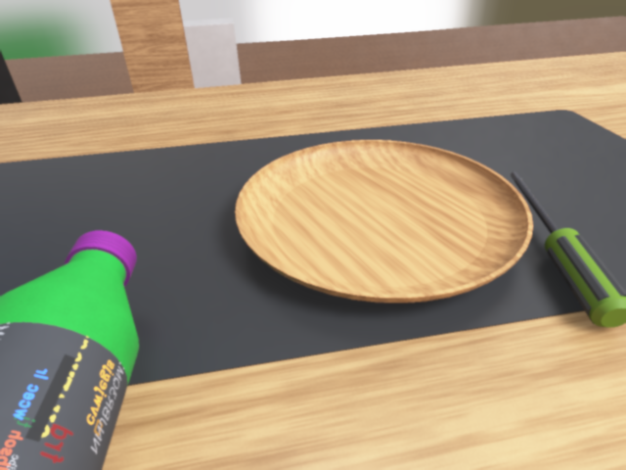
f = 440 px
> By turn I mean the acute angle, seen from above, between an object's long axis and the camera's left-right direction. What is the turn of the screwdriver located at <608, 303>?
88 deg
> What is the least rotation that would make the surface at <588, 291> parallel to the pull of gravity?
22 deg
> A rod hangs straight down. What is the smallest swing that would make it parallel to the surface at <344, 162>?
69 deg
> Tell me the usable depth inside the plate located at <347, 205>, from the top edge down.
1.4 cm
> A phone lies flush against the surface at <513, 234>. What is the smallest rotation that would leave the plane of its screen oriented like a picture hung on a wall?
60 deg
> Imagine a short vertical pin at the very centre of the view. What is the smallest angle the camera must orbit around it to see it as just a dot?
54 deg
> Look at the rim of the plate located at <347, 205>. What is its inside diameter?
18.0 cm
